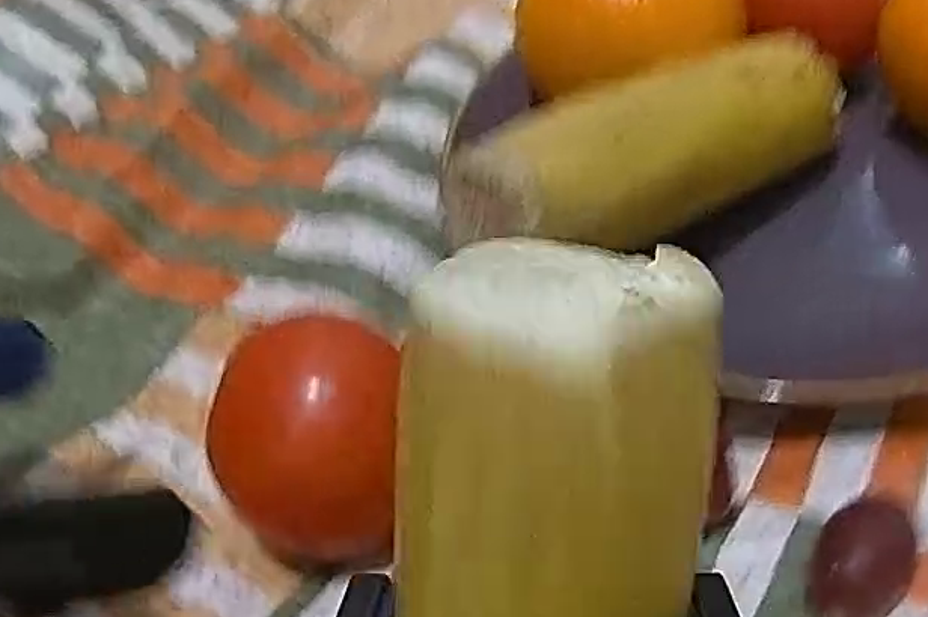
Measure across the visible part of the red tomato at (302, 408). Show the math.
Actual size ~ 4.9 cm
Edges: (296, 561), (306, 314)
Size in the image = sqrt((306 - 296)**2 + (561 - 314)**2) = 247 px
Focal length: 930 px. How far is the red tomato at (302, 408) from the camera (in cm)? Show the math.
Depth = focal length * actual size / size in the image = 930 * 4.9 / 247 = 18.4 cm
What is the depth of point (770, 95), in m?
0.213
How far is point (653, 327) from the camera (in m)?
0.093
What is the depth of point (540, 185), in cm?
18.9
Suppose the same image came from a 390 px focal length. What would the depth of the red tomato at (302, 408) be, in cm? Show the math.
Depth = focal length * actual size / size in the image = 390 * 4.9 / 247 = 7.7 cm
